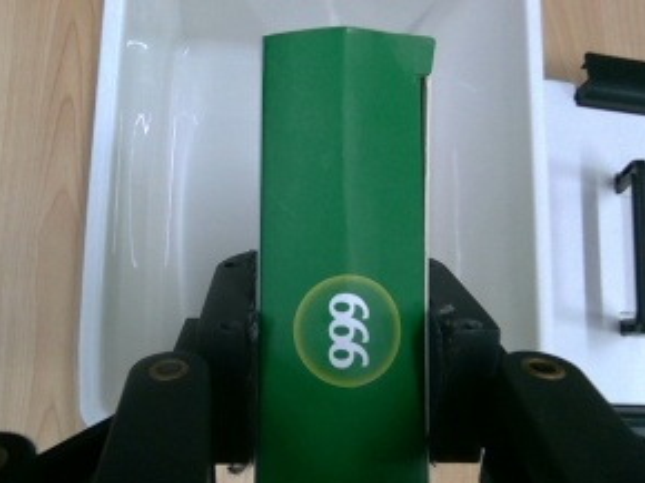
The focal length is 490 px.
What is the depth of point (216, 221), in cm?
30.0
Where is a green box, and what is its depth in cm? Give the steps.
Location: (343, 243)
Endpoints: (260, 280), (425, 281)
Size in pixels = sqrt((425 - 260)^2 + (281 - 280)^2) = 165 px
Physical size ≈ 2.8 cm
Distance = focal length * physical size / size in pixels = 490 * 2.8 / 165 = 8.3 cm
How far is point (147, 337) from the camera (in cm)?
28.7
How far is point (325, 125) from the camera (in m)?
0.084
